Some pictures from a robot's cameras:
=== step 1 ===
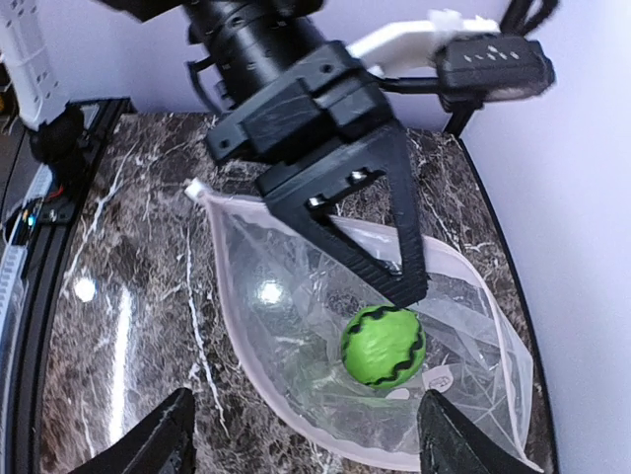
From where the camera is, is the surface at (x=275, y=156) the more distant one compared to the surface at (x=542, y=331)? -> no
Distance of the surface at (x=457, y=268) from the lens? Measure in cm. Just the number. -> 14.1
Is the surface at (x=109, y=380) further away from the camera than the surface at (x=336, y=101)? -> yes
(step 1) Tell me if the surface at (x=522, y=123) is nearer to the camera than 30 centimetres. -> no
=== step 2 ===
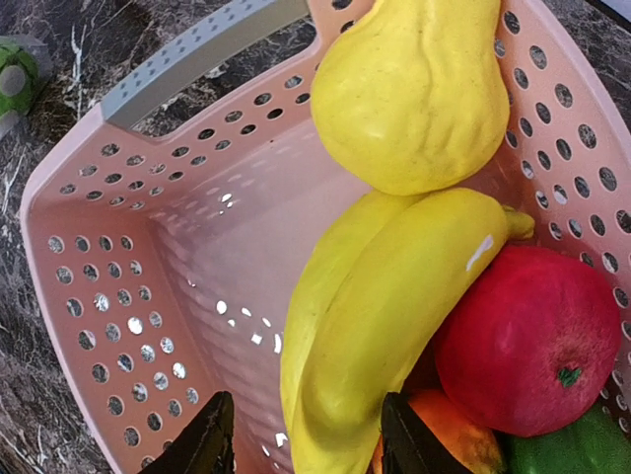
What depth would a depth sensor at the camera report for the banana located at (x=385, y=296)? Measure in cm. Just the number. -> 9.0
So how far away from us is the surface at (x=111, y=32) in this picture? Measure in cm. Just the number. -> 20.7
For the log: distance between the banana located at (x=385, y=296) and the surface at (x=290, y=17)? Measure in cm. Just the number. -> 9.1
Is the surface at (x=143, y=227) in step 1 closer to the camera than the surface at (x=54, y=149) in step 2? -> no
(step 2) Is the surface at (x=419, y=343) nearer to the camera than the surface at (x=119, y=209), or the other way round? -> surface at (x=419, y=343)
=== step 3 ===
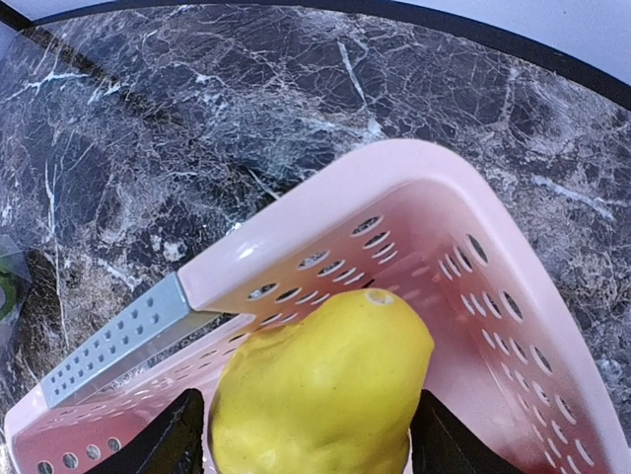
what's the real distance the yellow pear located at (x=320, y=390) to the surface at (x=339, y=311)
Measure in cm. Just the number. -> 1.9
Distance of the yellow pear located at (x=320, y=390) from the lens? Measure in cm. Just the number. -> 7.0
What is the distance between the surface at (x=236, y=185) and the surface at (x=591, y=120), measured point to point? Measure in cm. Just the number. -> 18.7
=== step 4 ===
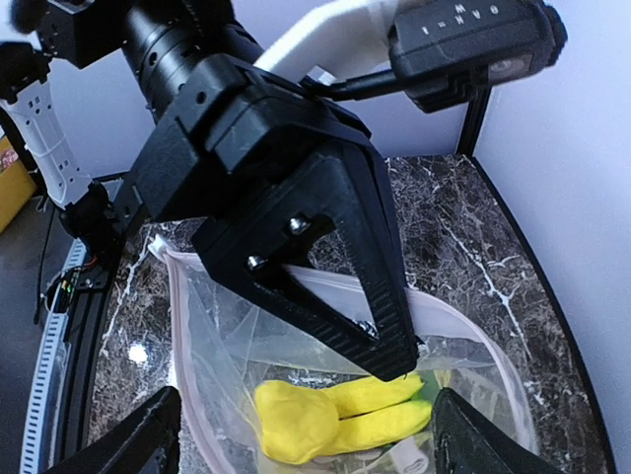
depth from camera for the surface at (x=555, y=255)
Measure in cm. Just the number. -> 46.0
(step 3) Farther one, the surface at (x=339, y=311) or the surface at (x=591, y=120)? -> surface at (x=591, y=120)
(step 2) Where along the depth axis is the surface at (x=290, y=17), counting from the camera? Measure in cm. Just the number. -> 9.3
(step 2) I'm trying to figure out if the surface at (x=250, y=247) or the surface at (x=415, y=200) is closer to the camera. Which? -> surface at (x=415, y=200)
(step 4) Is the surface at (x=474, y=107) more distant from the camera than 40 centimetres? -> yes
